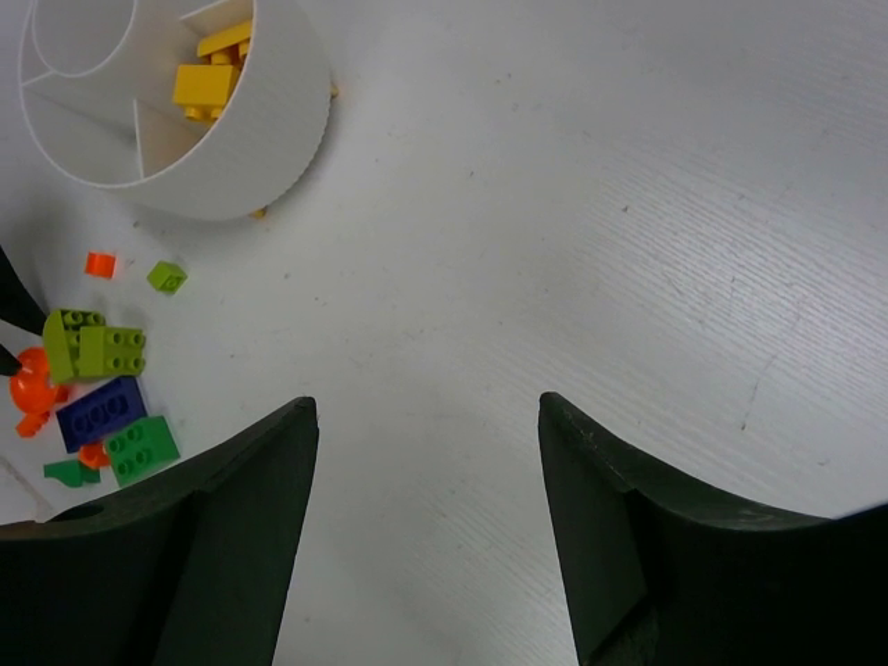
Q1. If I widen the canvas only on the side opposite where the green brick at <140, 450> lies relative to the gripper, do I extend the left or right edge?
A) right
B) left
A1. A) right

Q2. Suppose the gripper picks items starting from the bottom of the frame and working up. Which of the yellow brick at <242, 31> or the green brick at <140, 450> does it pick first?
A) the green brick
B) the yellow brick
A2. A) the green brick

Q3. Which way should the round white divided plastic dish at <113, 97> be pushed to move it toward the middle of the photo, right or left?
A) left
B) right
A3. B) right

